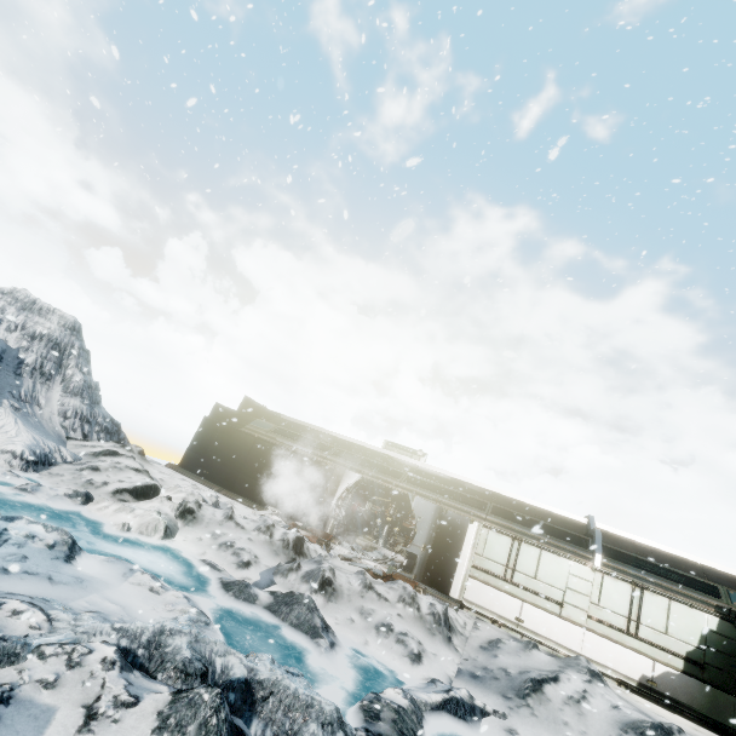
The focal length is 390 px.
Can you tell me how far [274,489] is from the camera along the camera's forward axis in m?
17.2

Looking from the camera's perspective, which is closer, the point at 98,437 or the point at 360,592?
the point at 360,592

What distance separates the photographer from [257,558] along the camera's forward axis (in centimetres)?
1100

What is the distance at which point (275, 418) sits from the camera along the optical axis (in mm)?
21948

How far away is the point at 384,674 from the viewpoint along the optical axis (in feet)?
28.2

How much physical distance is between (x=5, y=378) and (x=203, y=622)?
46.8 feet

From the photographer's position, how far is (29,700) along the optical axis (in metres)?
3.62

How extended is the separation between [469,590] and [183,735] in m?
11.7

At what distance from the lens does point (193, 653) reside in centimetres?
506

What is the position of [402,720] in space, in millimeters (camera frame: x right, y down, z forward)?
(534, 5538, 6092)

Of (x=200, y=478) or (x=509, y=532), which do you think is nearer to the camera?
(x=509, y=532)

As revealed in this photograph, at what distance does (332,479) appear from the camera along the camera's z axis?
16403mm

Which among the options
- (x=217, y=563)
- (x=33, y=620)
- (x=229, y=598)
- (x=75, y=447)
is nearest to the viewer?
(x=33, y=620)

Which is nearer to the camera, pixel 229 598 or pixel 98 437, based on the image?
pixel 229 598

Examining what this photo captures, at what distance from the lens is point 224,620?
7937 millimetres

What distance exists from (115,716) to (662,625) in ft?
47.1

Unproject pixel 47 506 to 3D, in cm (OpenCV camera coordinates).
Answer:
(-809, 354, 972)

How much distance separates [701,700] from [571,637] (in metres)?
3.22

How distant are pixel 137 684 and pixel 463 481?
15245 mm

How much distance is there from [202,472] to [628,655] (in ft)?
57.7

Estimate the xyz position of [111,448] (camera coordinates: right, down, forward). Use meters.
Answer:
(-10.72, 3.43, 16.11)

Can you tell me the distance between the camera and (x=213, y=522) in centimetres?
1215

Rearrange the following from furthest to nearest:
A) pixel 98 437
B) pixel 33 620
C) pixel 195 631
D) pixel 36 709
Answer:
pixel 98 437 > pixel 195 631 > pixel 33 620 > pixel 36 709
